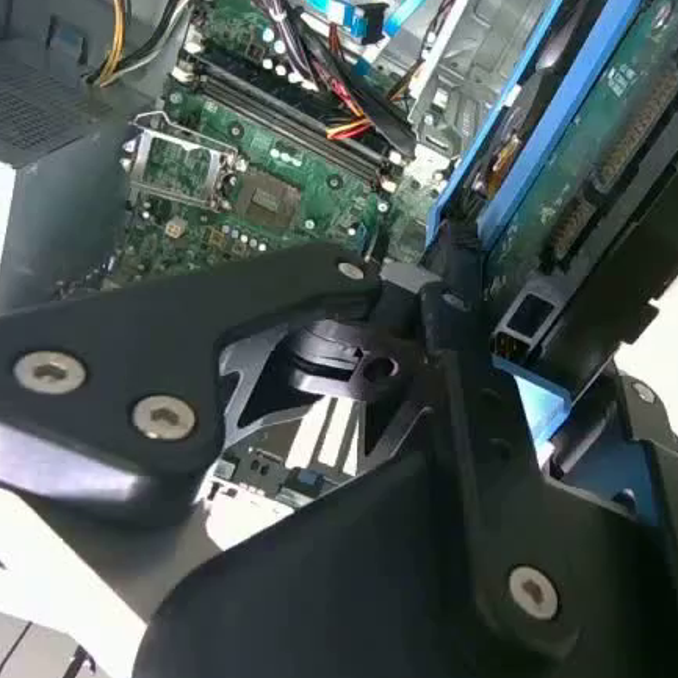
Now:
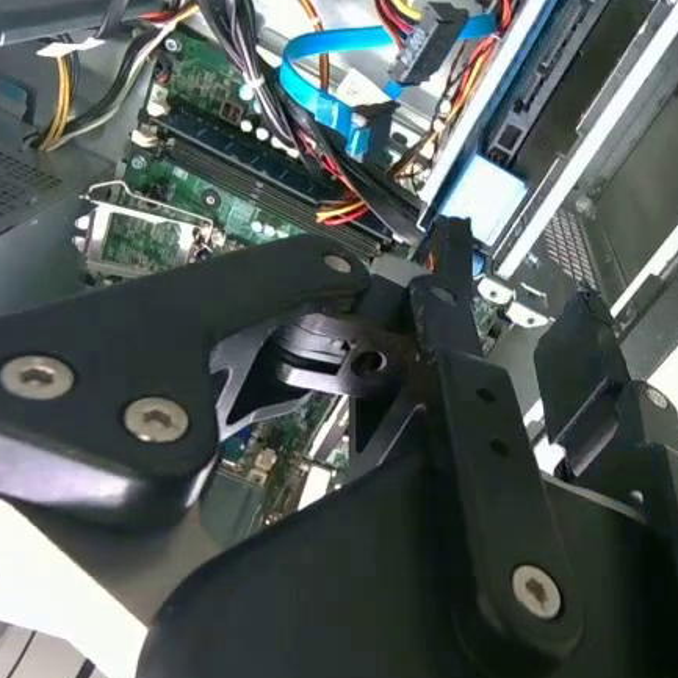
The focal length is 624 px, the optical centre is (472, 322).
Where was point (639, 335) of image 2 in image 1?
hidden
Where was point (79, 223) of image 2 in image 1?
[126, 146]
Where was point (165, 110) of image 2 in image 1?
[200, 48]
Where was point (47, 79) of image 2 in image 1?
[100, 25]
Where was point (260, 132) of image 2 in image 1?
[279, 68]
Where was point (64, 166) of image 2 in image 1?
[114, 100]
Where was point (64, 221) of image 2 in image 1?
[113, 144]
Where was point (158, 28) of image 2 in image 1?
out of view
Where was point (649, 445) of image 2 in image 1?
on the gripper
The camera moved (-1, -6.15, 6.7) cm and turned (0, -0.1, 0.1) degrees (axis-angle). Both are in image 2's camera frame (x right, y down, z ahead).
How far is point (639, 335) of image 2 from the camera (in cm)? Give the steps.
Match in image 1: hidden, so can't triangulate
Depth by eye ≈ 22.3 cm
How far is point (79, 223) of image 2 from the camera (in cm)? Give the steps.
Match in image 1: (126, 146)
Lens distortion: small
Corrected for the turn = (126, 146) rotated by (0, 0.1, -0.1) degrees = (127, 147)
Shift in y = 147 - 223 = -76 px
Pixels from centre = 147 - 322 = -175 px
Depth = (focal length * move down - pixels from centre * move ahead) / shift = (624 * (-6.15) - (-175) * 6.7) / (-76) = (-3837.6 - (-1172.5)) / (-76) = -2665.1 / (-76) = 35.1 cm
